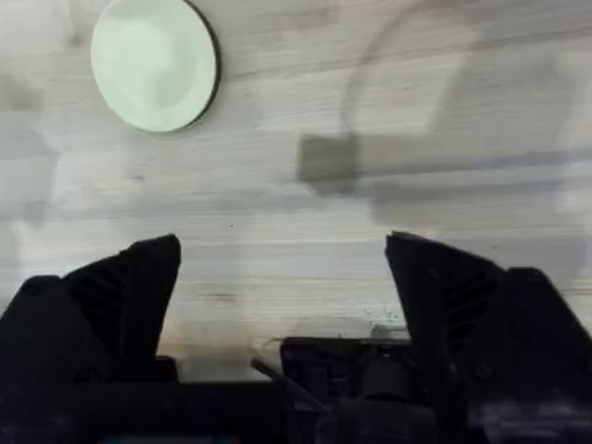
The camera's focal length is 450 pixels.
**Question:** Camera distance of the spot at column 49, row 117, in millimetres? Digits only.
**Answer:** 420

**Question:** Which one is farther, camera-wise: the spot at column 322, row 375 or the spot at column 357, row 19?
**Answer:** spot at column 322, row 375

**Question:** Less than 200 mm from the camera: is that where the spot at column 357, row 311 is? Write 1 for yes and 0 for no.
**Answer:** 0

**Question:** Taking 200 mm as the threshold, is the spot at column 173, row 49 beyond it from the camera? Write 1 for yes and 0 for no.
**Answer:** 1

**Question:** How far is the spot at column 474, row 106 from where the picture was taken, in millimetres? Digits only.
**Answer:** 340

**Question:** How far into the scene is the spot at column 331, row 202, counting from the camera, in millimetres? Digits only.
**Answer:** 388

**Question:** The spot at column 49, row 117 from the spot at column 474, row 106, distance, in millimetres? Digits only.
**Answer:** 376

